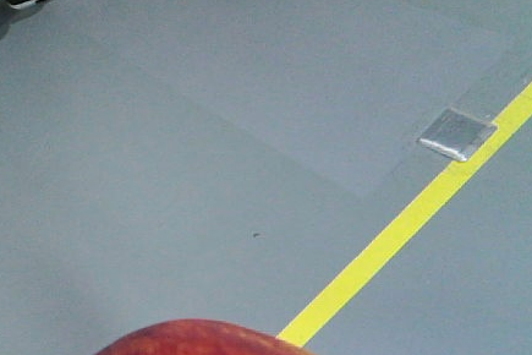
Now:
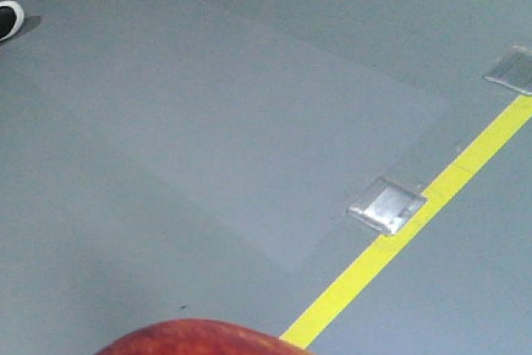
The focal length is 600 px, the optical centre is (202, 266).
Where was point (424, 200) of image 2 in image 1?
[495, 128]
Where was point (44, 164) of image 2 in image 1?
[110, 106]
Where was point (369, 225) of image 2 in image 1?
[441, 153]
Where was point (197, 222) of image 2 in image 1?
[267, 154]
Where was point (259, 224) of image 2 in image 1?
[330, 154]
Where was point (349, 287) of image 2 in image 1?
[423, 207]
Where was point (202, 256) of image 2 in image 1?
[274, 184]
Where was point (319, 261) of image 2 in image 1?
[392, 185]
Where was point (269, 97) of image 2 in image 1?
[333, 39]
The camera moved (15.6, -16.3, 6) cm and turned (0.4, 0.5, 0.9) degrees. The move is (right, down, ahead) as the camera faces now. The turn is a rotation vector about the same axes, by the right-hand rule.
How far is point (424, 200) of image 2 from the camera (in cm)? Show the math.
Match in image 1: (495, 128)
Lens distortion: small
Without the rotation = (495, 128) rotated by (-0.4, -0.5, -0.9) degrees = (486, 128)
Shift in y = 128 - 200 = -72 px
Pixels from centre = 128 - 266 = -138 px
Depth = (focal length · move down - pixels from centre · move ahead) / shift = (600 · (-16.3) - (-138) · 6) / (-72) = (-9780 - (-828)) / (-72) = -8952 / (-72) = 124.3 cm
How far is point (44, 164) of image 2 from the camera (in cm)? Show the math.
Match in image 1: (110, 106)
Lens distortion: small
Without the rotation = (110, 106) rotated by (-0.4, -0.5, -0.9) degrees = (102, 112)
Shift in x = 102 - 44 = 58 px
Pixels from centre = 102 - 202 = -100 px
Depth = (focal length · move right - pixels from centre · move ahead) / shift = (600 · 15.6 - (-100) · 6) / 58 = (9360 - (-600)) / 58 = 9960 / 58 = 171.7 cm
